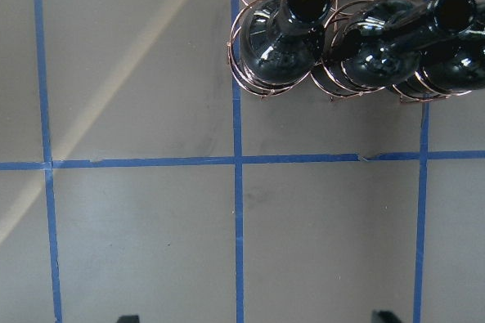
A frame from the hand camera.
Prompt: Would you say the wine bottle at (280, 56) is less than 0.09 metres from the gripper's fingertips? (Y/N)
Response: N.

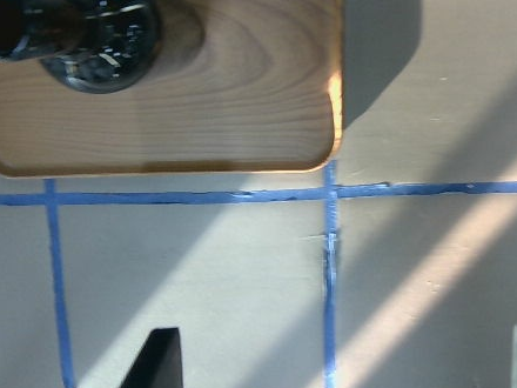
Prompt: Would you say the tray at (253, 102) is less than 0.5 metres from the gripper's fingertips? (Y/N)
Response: Y.

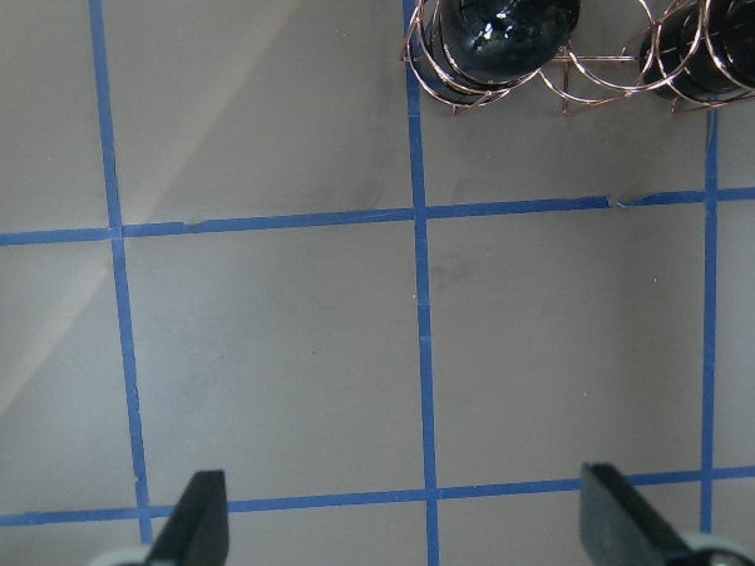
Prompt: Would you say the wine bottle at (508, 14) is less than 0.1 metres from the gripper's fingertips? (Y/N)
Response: N.

